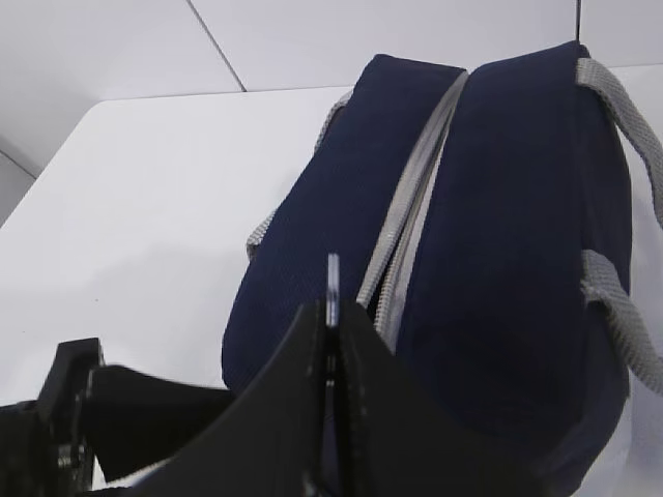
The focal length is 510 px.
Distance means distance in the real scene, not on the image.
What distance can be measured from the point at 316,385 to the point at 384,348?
0.02 metres

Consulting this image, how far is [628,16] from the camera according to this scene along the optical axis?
0.45m

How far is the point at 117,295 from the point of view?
55.5 centimetres

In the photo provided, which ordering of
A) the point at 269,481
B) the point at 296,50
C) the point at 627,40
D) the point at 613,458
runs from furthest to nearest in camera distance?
the point at 296,50
the point at 627,40
the point at 613,458
the point at 269,481

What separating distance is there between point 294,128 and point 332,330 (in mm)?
525

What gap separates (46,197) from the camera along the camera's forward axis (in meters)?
0.73

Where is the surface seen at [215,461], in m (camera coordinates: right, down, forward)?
(-0.014, 0.028, 0.062)

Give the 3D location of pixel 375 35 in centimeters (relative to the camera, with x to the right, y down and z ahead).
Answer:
(4.5, -20.9, 55.0)

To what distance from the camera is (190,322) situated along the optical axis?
19.55 inches

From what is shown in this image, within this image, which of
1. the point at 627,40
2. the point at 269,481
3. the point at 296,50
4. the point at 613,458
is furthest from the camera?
the point at 296,50

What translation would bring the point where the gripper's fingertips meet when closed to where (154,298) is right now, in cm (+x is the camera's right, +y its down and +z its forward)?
(-18.5, 4.7, 41.0)

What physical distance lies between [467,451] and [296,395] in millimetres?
27

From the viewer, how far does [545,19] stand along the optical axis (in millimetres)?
472

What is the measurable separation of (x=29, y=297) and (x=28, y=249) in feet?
0.29

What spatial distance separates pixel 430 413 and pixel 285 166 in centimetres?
51.8

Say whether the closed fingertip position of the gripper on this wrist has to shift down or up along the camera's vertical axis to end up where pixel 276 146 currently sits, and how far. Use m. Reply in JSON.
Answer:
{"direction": "up", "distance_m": 0.124}

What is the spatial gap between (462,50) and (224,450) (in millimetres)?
533

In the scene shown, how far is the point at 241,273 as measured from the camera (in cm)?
50.8

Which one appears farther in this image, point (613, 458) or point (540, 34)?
point (540, 34)

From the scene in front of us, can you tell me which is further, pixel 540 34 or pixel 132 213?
pixel 132 213

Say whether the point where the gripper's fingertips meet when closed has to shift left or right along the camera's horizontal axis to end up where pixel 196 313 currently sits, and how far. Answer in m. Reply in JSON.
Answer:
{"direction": "left", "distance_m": 0.134}

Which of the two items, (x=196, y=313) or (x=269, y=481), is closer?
(x=269, y=481)

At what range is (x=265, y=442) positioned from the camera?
67 mm

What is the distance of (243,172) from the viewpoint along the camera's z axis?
1.965 feet

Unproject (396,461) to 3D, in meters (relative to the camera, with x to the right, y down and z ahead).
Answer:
(0.008, 0.028, 0.062)

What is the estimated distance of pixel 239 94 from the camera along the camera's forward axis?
27.45 inches

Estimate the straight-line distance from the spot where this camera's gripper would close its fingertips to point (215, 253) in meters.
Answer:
0.43
